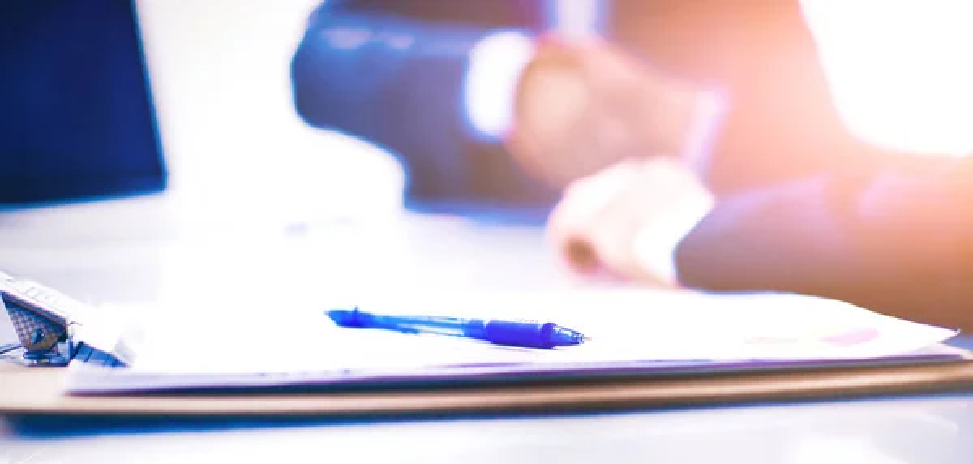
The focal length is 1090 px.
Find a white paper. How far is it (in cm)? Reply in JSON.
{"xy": [451, 356], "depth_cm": 36.5}
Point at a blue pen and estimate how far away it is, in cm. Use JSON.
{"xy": [464, 328], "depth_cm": 38.4}
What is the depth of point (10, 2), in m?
0.519
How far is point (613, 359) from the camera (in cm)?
35.7
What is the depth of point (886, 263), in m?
0.426
